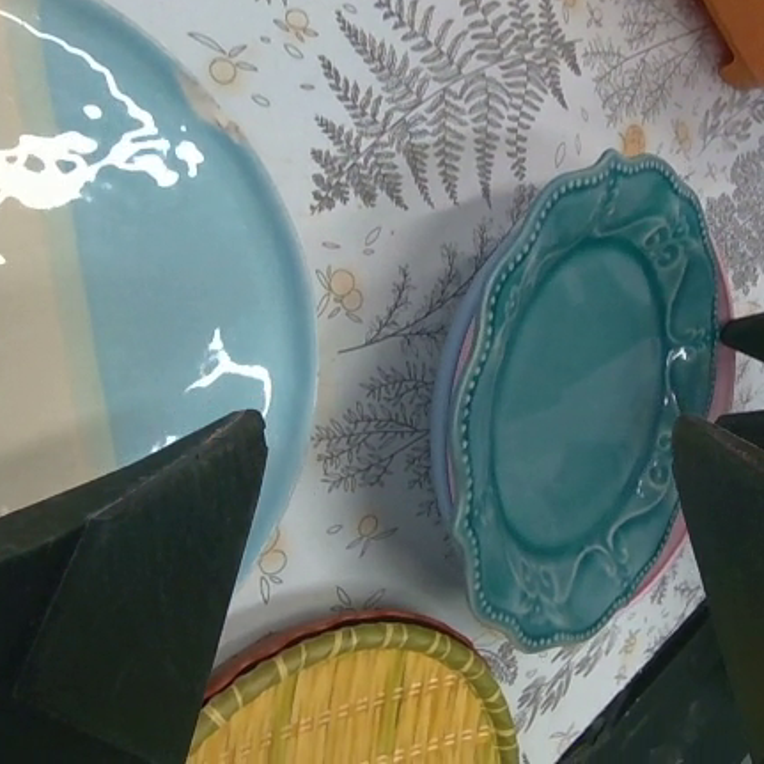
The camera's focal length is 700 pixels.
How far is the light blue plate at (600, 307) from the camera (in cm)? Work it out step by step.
Actual size ≈ 19.3 cm
Edge pixels: (513, 638), (652, 158)
Size in the image = √((652 − 513)² + (638 − 158)²) = 500 px
Depth = focal length × actual size / size in the image = 700 × 19.3 / 500 = 27.0 cm
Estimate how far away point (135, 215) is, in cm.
18.9
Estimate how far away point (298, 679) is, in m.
0.235
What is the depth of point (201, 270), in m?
0.201
